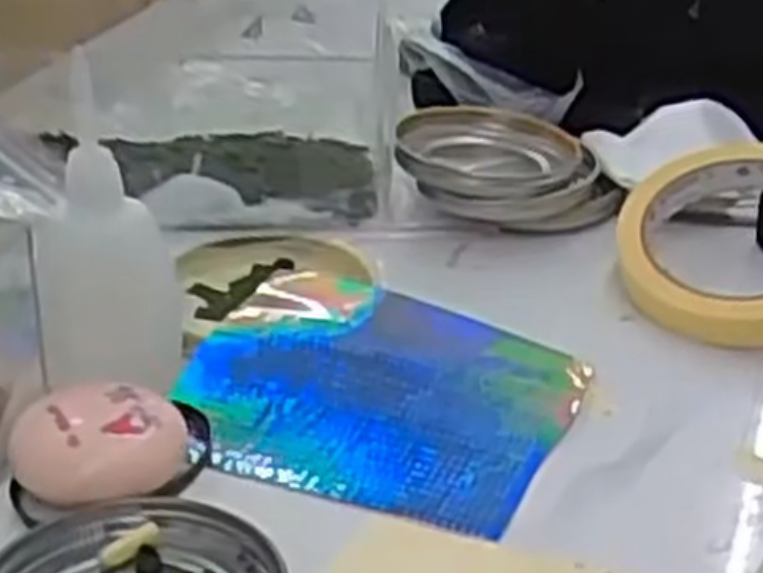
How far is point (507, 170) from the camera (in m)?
0.536
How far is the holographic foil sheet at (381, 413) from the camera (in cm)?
42.4
